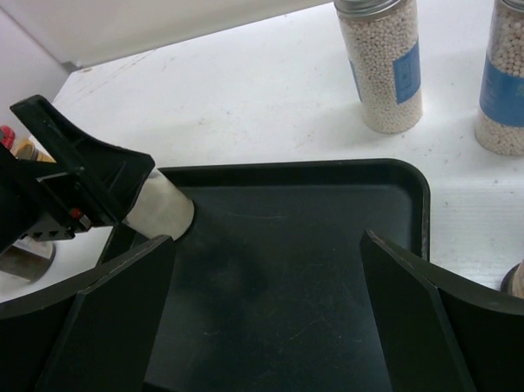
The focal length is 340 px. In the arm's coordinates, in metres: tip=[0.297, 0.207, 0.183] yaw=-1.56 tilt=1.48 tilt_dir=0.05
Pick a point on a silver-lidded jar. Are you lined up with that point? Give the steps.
Silver-lidded jar: at (378, 18)
Going straight down, the gripper lands at: (350, 326)
Error right in the image ≈ 0.075 m
Error up in the image ≈ 0.174 m
Image right, in the arm's axes = (cos(yaw), sin(yaw)) = (cos(-1.56), sin(-1.56)) = (0.011, -1.000)
Image up, in the arm's axes = (-sin(yaw), cos(yaw)) = (1.000, 0.011)
Move = error right · image right + error up · image up = 0.075 · (0.011, -1.000) + 0.174 · (1.000, 0.011) = (0.175, -0.073) m
New position = tip + move = (0.297, 0.207) + (0.175, -0.073) = (0.472, 0.134) m
Distance to move = √(0.175² + (-0.073)²) = 0.190 m
Lined up (within 0.02 m)? 0.190 ≥ 0.02, so no
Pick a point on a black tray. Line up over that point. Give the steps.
Black tray: at (268, 319)
Going straight down, the gripper lands at: (350, 326)
Error right in the image ≈ -0.070 m
Error up in the image ≈ 0.013 m
Image right, in the arm's axes = (cos(yaw), sin(yaw)) = (cos(-1.56), sin(-1.56)) = (0.011, -1.000)
Image up, in the arm's axes = (-sin(yaw), cos(yaw)) = (1.000, 0.011)
Move = error right · image right + error up · image up = -0.070 · (0.011, -1.000) + 0.013 · (1.000, 0.011) = (0.012, 0.070) m
New position = tip + move = (0.297, 0.207) + (0.012, 0.070) = (0.309, 0.277) m
Distance to move = √(0.012² + 0.070²) = 0.071 m
Lined up already (within 0.02 m)? 0.071 ≥ 0.02, so no
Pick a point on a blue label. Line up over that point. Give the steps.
Blue label: at (521, 102)
Going straight down, the gripper lands at: (350, 326)
Error right in the image ≈ 0.156 m
Error up in the image ≈ 0.123 m
Image right, in the arm's axes = (cos(yaw), sin(yaw)) = (cos(-1.56), sin(-1.56)) = (0.011, -1.000)
Image up, in the arm's axes = (-sin(yaw), cos(yaw)) = (1.000, 0.011)
Move = error right · image right + error up · image up = 0.156 · (0.011, -1.000) + 0.123 · (1.000, 0.011) = (0.125, -0.155) m
New position = tip + move = (0.297, 0.207) + (0.125, -0.155) = (0.422, 0.052) m
Distance to move = √(0.125² + (-0.155)²) = 0.199 m
Lined up already (within 0.02 m)? 0.199 ≥ 0.02, so no
